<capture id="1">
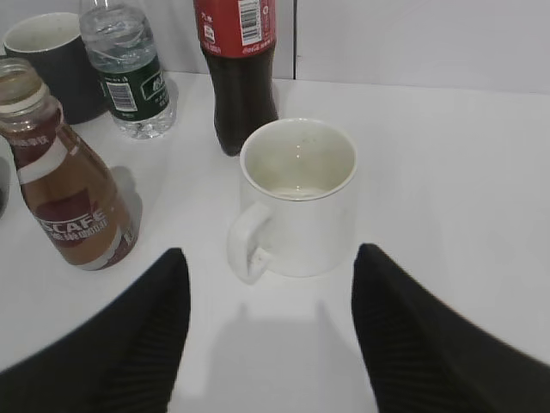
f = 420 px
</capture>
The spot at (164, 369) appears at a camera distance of 3.8 inches.
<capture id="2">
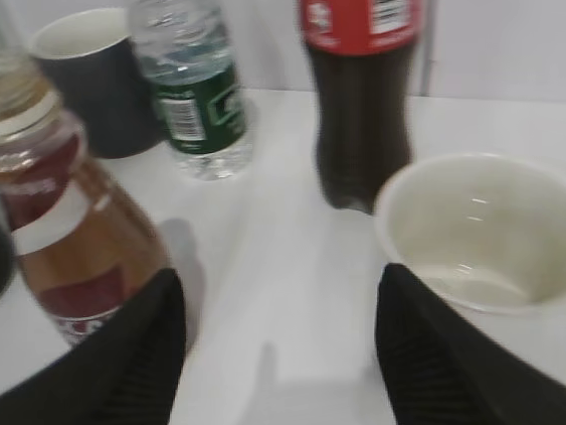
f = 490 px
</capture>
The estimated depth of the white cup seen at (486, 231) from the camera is 8.9 inches.
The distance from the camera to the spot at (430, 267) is 9.9 inches.
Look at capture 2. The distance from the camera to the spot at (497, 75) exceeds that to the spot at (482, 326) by 7.9 inches.
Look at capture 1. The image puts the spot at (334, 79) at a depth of 18.6 inches.
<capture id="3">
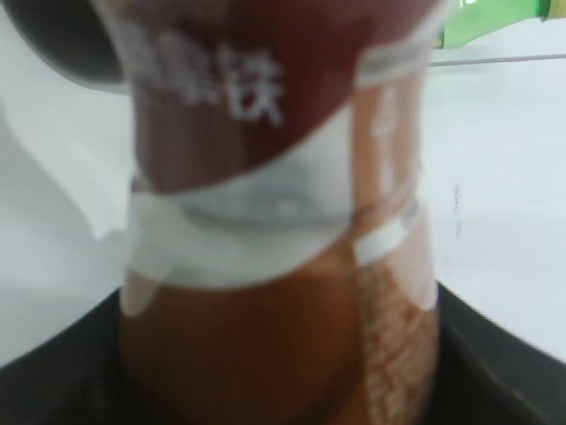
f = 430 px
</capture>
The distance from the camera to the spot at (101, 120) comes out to 7.0 inches.
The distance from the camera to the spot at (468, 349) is 2.9 inches.
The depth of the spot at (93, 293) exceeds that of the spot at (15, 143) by 1.1 inches.
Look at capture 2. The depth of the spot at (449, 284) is 9.8 inches.
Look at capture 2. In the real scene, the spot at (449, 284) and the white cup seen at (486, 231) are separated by 1.4 inches, point to point.
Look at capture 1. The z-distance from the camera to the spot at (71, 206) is 10.4 inches.
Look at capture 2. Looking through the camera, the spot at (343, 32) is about 8.6 inches away.
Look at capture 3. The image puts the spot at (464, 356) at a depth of 2.9 inches.
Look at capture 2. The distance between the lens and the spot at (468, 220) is 8.9 inches.
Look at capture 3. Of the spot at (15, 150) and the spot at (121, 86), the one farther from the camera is the spot at (121, 86).
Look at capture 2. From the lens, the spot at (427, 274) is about 9.9 inches away.
